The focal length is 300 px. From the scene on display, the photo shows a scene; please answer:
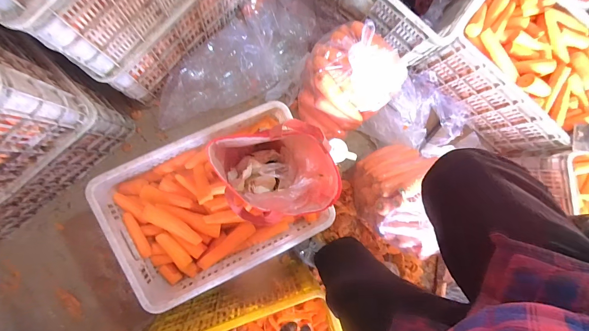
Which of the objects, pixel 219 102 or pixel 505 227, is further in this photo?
pixel 219 102

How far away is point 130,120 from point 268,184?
1.809ft

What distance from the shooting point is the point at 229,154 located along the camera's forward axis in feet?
2.516

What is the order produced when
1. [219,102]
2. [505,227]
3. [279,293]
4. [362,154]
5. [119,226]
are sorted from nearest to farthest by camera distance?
[505,227] → [119,226] → [279,293] → [219,102] → [362,154]

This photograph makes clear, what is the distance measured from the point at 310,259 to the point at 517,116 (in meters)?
0.808

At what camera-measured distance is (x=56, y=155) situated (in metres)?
0.722

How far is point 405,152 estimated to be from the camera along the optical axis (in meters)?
1.003

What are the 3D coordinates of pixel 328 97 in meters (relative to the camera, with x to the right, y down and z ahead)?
(0.090, -0.182, 0.809)

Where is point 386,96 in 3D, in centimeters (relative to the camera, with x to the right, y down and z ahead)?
(24.9, -18.7, 81.9)

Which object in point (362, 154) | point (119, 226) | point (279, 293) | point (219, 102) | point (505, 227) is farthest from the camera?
point (362, 154)

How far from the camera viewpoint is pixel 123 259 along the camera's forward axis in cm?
72.0

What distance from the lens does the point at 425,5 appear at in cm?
98.3

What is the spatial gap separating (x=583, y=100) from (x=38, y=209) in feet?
5.521

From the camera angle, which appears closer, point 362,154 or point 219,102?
point 219,102

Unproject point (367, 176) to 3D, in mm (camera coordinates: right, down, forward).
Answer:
(220, 33, 918)

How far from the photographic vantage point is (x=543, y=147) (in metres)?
0.999

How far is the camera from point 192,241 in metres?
0.793

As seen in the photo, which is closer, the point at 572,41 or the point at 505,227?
the point at 505,227

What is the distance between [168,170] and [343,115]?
0.511 meters

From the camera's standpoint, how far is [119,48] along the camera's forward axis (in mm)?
659

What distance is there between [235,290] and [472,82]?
3.258 ft

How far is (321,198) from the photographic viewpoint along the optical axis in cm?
67.3

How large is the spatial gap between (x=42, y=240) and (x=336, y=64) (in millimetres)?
989
